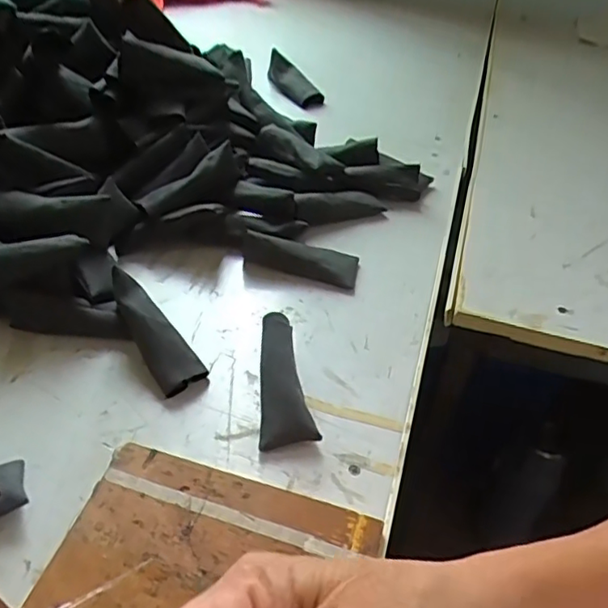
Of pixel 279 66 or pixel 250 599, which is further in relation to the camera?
pixel 279 66

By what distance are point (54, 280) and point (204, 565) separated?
0.816 ft

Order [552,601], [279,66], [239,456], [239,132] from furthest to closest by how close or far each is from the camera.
[279,66], [239,132], [239,456], [552,601]

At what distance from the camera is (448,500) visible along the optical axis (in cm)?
94.1

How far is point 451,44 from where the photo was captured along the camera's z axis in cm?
85.3

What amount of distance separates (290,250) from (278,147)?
0.506ft

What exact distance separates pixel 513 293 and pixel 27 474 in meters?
0.415

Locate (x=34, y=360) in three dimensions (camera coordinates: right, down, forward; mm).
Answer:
(-209, 43, 462)

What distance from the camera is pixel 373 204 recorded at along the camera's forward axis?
615mm

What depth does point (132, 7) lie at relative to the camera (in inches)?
23.84

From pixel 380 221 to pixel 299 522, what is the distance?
34.0 cm

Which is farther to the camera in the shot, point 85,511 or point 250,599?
point 85,511

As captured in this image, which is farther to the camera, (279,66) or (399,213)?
(279,66)

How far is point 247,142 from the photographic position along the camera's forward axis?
668mm

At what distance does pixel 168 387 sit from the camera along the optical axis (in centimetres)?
43.9

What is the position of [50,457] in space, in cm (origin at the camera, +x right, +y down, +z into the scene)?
(-17.1, 10.3, 40.2)

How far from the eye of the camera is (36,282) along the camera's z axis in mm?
455

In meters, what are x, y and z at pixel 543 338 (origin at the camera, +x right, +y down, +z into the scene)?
(0.206, 0.030, 0.512)

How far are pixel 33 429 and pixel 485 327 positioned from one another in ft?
1.210

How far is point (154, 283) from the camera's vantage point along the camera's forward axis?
0.532 m

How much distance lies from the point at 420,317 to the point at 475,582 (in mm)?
332

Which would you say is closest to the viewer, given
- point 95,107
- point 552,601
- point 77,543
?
point 552,601

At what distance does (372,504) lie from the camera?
0.389 meters
